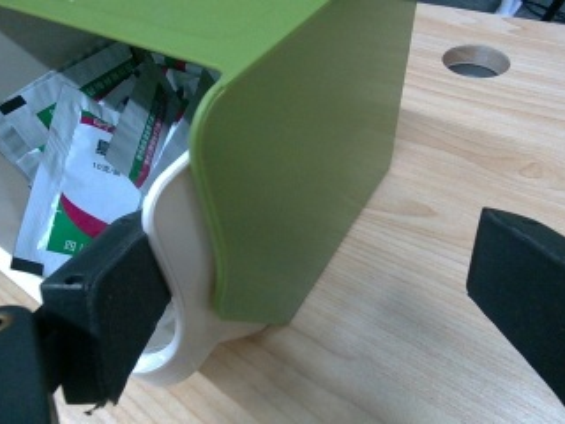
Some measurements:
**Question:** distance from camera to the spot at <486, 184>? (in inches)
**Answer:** 8.7 inches.

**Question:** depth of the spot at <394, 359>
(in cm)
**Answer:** 16.4 centimeters.

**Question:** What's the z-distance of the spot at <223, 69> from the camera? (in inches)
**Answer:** 3.2 inches.

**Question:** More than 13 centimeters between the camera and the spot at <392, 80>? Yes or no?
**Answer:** Yes.

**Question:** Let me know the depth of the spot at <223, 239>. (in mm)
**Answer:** 91 millimeters.

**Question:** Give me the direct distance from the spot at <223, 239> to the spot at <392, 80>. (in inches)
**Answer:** 4.9 inches.

